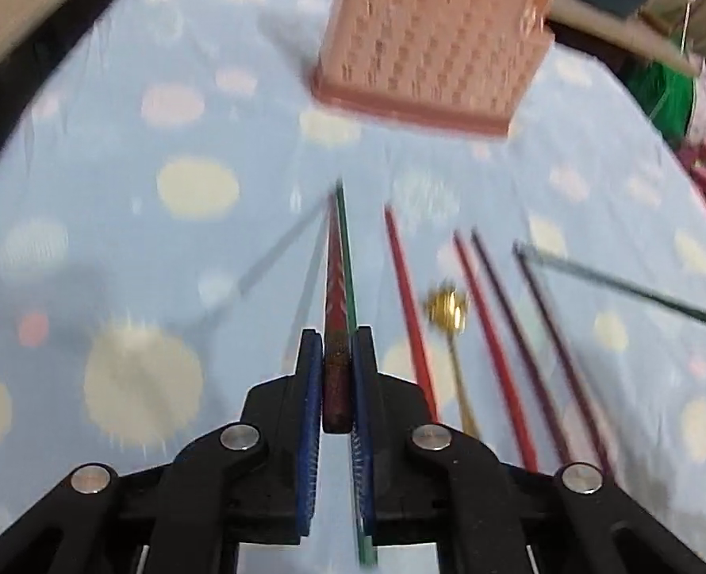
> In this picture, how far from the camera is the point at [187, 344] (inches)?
9.4
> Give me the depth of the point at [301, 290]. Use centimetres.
27.6
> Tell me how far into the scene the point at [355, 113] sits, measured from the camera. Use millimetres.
378
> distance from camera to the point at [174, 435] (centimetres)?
21.2
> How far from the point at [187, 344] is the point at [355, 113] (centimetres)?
23.7
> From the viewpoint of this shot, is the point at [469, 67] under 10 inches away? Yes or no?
no
